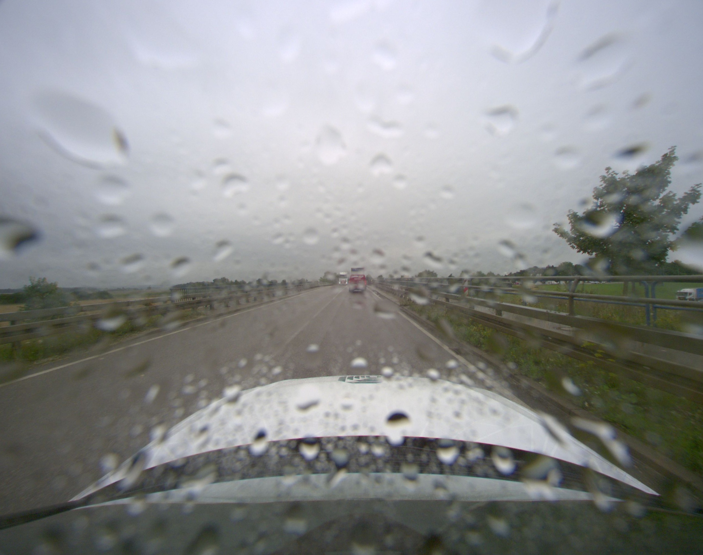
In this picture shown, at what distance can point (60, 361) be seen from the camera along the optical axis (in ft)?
16.4

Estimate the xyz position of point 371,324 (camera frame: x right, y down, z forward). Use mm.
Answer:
(472, 1533, 8397)

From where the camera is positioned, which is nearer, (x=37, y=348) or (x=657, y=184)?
(x=37, y=348)

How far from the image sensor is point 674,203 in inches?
400

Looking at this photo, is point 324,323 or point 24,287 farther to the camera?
point 24,287

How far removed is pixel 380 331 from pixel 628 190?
497 inches

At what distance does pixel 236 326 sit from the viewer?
8.50 m

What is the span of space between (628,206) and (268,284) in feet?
74.2

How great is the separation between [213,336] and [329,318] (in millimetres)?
4171

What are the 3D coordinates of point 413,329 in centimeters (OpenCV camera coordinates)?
(165, 153, 758)

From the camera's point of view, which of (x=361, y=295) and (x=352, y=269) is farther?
(x=352, y=269)

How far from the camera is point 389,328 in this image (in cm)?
783

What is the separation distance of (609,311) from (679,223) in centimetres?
649

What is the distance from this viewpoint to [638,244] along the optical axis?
1055cm

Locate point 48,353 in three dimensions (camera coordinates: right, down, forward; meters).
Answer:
(-6.22, 1.54, 5.31)

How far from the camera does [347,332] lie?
23.9ft

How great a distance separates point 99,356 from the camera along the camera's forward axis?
534 centimetres

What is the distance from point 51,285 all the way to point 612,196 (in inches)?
967

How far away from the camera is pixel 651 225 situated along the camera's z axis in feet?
35.4

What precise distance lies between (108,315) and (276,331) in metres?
4.19

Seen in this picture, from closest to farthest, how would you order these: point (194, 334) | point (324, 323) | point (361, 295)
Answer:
1. point (194, 334)
2. point (324, 323)
3. point (361, 295)

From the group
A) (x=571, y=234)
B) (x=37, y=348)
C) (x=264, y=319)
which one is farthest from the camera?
(x=571, y=234)

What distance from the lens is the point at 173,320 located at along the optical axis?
9.19 m
